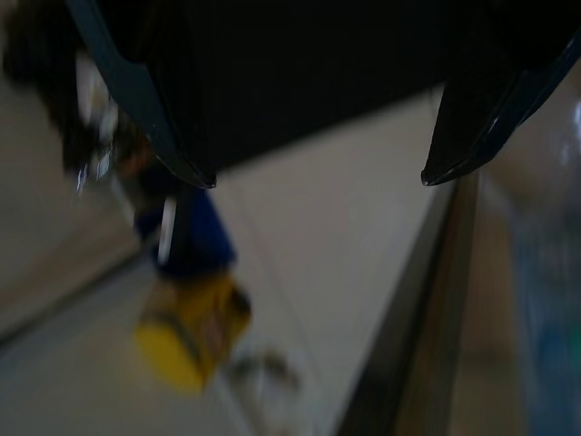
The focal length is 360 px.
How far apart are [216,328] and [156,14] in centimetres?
97.4

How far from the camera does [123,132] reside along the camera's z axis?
0.771m

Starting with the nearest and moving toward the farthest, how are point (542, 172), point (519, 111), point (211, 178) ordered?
point (519, 111), point (211, 178), point (542, 172)

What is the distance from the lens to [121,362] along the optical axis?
0.875 metres

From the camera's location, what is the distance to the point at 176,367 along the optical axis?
3.215ft

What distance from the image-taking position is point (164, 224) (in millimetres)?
888

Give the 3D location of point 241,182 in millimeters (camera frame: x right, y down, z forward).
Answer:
(-118, -101, 864)

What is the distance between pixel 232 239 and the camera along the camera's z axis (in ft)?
3.115

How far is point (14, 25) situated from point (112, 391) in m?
0.875

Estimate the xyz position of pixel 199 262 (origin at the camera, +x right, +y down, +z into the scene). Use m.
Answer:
(-0.257, 0.106, 1.009)

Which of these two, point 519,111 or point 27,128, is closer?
point 519,111

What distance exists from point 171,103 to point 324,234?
2.600 ft

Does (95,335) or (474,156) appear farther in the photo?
(95,335)

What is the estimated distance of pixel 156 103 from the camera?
71mm

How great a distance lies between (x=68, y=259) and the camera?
0.839 m

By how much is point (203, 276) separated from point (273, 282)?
0.658 feet

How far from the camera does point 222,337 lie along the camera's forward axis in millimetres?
985

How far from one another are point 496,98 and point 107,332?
3.178 feet

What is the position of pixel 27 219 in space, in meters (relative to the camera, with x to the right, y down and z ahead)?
(-0.599, -0.011, 0.809)

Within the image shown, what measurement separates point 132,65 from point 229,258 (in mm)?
943

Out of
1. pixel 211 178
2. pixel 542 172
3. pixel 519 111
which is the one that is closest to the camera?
pixel 519 111

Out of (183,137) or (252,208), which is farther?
(252,208)

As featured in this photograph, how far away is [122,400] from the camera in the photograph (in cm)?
87.3
